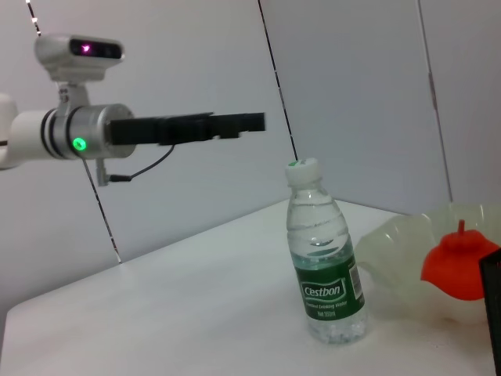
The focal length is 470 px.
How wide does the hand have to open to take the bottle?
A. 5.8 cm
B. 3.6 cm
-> A.
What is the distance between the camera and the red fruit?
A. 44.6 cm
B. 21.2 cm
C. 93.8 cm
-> A.
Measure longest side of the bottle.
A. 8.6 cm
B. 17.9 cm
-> B.
